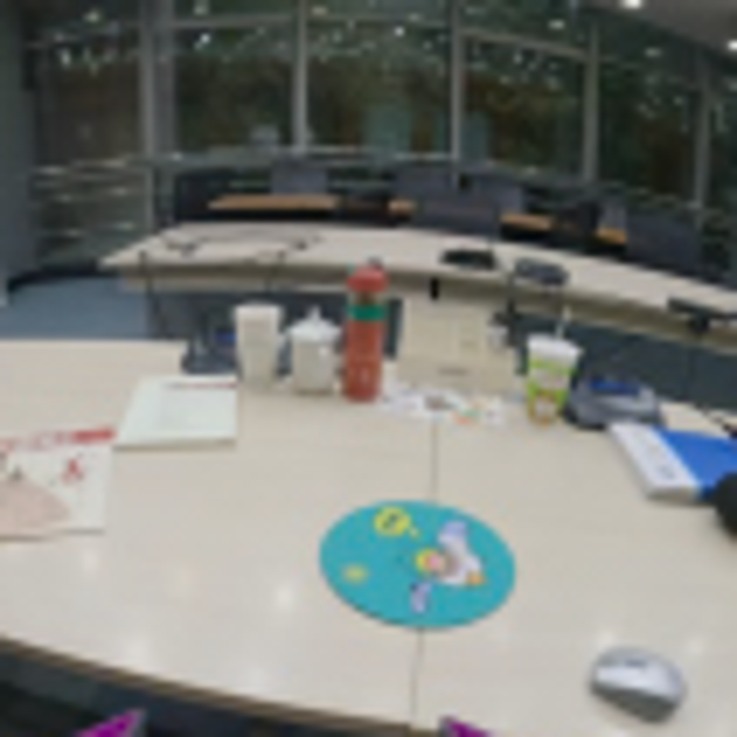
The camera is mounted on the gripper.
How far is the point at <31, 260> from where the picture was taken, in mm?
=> 5111 millimetres.
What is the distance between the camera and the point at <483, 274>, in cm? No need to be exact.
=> 205 centimetres.
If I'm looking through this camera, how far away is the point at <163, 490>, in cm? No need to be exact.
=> 76 centimetres.
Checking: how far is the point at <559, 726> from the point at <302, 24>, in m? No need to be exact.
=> 5.71 metres.
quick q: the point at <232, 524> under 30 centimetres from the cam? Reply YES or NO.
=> NO.
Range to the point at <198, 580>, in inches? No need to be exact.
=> 23 inches.
